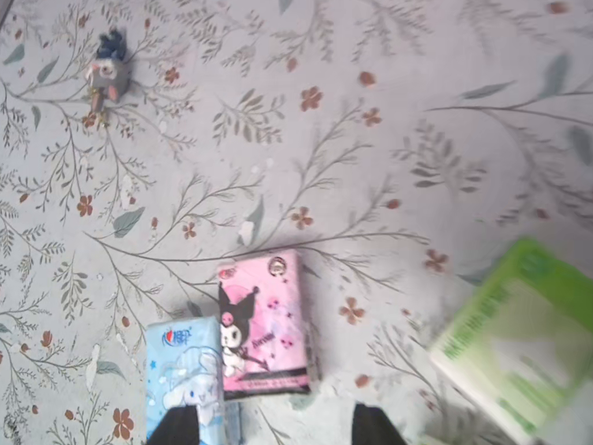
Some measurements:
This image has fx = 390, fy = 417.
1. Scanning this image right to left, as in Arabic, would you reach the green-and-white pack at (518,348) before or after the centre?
Before
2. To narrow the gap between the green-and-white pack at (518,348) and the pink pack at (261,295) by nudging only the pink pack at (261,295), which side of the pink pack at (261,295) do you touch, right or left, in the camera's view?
Left
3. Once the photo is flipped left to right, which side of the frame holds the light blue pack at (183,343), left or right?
Right
